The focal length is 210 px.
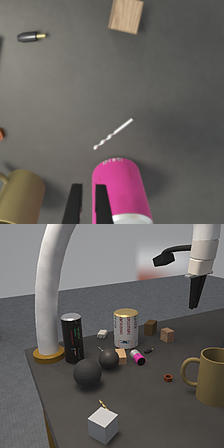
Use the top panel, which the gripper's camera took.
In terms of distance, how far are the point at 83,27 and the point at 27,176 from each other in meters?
0.23

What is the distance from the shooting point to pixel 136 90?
0.856ft

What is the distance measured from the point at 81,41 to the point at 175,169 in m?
0.25

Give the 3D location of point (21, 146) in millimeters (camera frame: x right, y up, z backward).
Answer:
(-131, -51, -280)

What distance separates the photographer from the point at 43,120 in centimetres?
26.6

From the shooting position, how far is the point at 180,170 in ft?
1.08

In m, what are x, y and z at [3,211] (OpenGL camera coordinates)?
(-0.137, -0.130, -0.218)

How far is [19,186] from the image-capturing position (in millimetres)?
266

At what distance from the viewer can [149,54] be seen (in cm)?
24.3

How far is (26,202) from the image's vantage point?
0.817ft

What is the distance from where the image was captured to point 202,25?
232mm

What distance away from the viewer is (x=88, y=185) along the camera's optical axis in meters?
0.32

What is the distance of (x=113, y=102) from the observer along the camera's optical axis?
265 millimetres

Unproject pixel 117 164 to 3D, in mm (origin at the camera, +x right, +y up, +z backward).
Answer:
(9, -73, -284)
